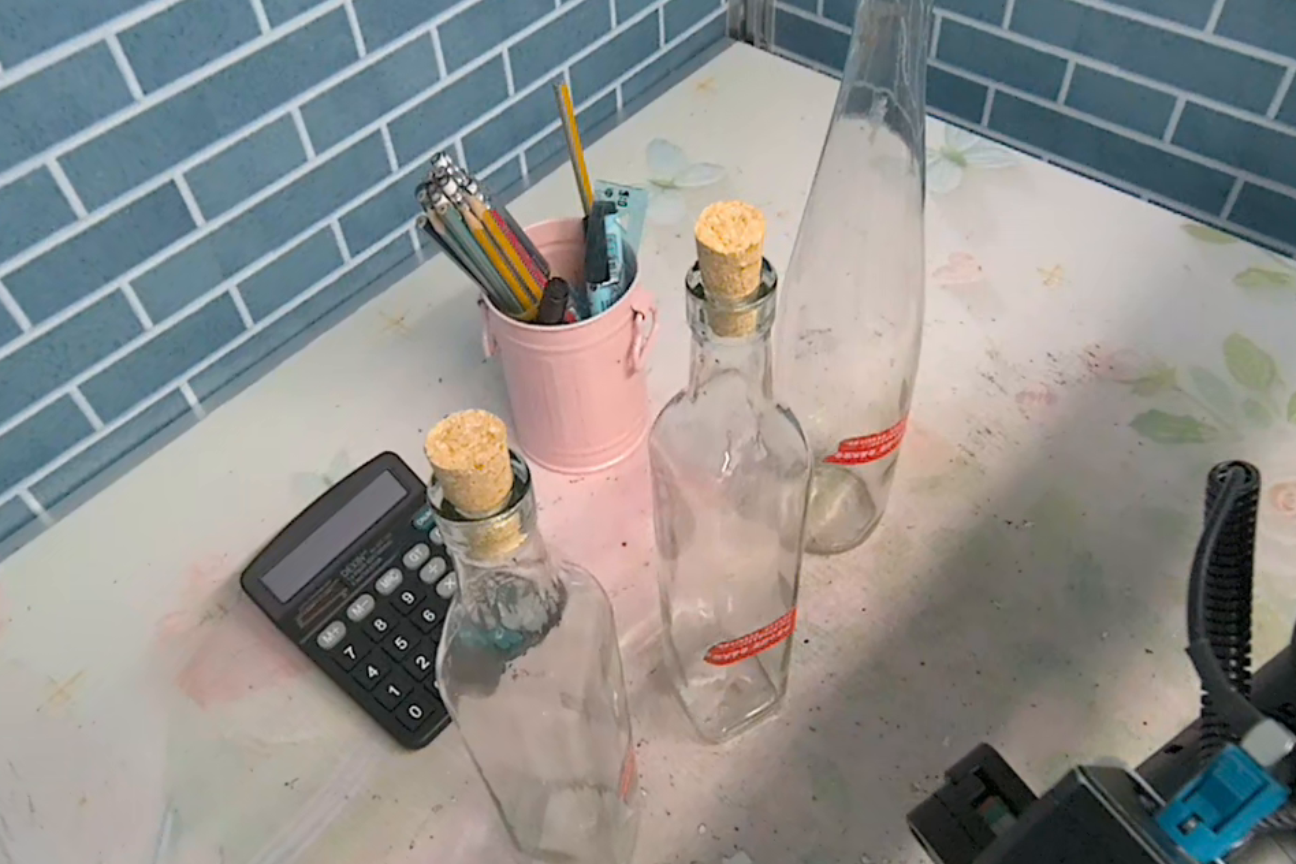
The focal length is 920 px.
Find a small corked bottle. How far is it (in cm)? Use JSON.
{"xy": [532, 680], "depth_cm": 30.8}
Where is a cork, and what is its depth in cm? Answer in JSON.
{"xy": [732, 223], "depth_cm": 28.7}
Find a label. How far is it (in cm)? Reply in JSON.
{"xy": [759, 639], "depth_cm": 42.8}
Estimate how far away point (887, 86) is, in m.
0.359
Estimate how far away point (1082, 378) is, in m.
0.622
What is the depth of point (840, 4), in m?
0.845
